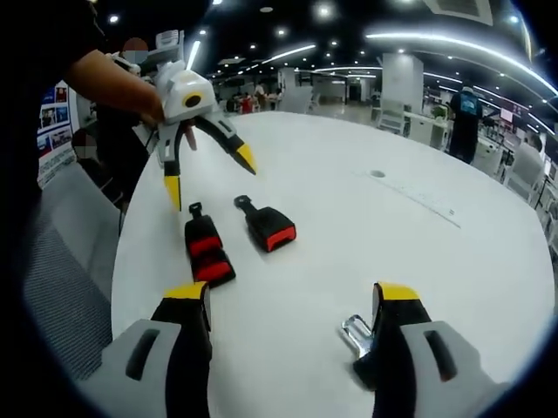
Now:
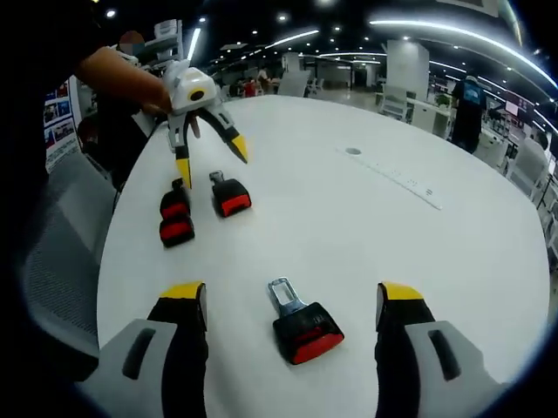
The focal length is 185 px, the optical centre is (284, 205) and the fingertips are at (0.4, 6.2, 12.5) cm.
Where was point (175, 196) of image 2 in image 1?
[200, 225]
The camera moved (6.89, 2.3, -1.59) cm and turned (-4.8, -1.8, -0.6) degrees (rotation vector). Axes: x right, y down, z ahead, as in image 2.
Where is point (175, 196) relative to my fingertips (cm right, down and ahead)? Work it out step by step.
Same point in image 1: (200, 225)
Lens distortion: too large to triangulate
Estimated depth ≈ 26.7 cm
Right of the camera ≈ -18.0 cm
Down from the camera ≈ -1.6 cm
Offset = (right, down, depth) − fingertips = (-18.0, -1.6, 26.7) − (0.4, 6.2, 12.5) = (-18.4, -7.8, 14.2) cm
Would the fingertips close on that exact spot? no
